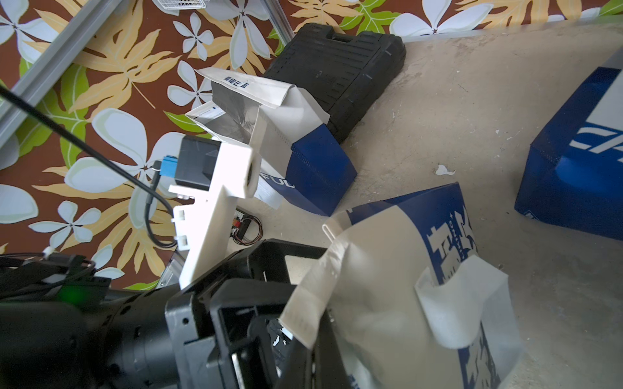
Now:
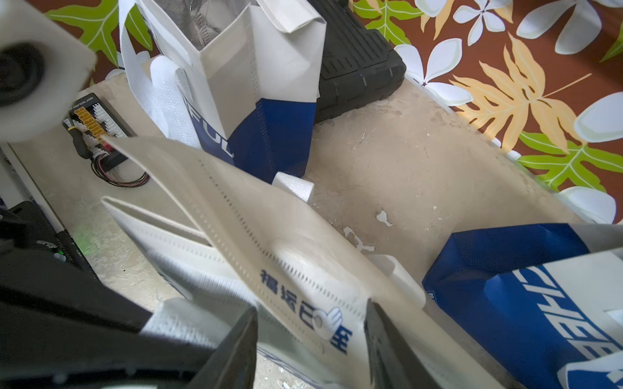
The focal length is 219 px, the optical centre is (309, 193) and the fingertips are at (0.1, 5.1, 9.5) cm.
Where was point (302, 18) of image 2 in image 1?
[282, 93]
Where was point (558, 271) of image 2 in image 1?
[602, 117]
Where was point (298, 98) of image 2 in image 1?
[311, 128]
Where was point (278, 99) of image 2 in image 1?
[301, 137]
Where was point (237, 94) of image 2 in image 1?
[278, 150]
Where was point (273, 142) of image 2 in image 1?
[315, 164]
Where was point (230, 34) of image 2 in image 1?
[258, 125]
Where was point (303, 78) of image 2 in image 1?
[305, 116]
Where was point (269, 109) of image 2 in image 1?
[300, 146]
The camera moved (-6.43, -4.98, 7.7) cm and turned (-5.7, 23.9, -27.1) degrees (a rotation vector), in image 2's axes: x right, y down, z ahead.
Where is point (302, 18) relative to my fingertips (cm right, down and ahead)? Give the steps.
Match in image 1: (282, 93)
Lens distortion: small, but non-square pixels can throw off triangulation
Depth by eye ≈ 14.5 cm
Right of the camera ≈ -0.5 cm
Down from the camera ≈ -10.8 cm
Offset = (right, down, depth) - fingertips = (-0.5, -10.8, 14.5) - (0.1, 5.1, 9.5) = (-0.6, -15.9, 5.0) cm
If I closed now, would that point be between the fingertips? no
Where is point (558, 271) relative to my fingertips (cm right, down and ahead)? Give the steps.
Match in image 1: (602, 117)
Lens distortion: small
Without the rotation = (602, 117) rotated by (5.7, -23.9, 27.1) degrees = (440, 203)
Disparity in x = 440 - 558 = -118 px
Pixels from centre = 440 - 309 = 131 px
Depth = (focal length × move right - pixels from centre × move ahead) / disparity = (219 × (-6.43) - 131 × 7.7) / (-118) = (-1408.17 - 1008.7) / (-118) = -2416.87 / (-118) = 20.5 cm
Right of the camera ≈ 23.4 cm
Down from the camera ≈ 6.8 cm
Offset = (right, down, depth) - fingertips = (23.4, 6.8, 20.5) - (0.1, 5.1, 9.5) = (23.3, 1.7, 11.0) cm
If I closed now, would that point be between the fingertips? no
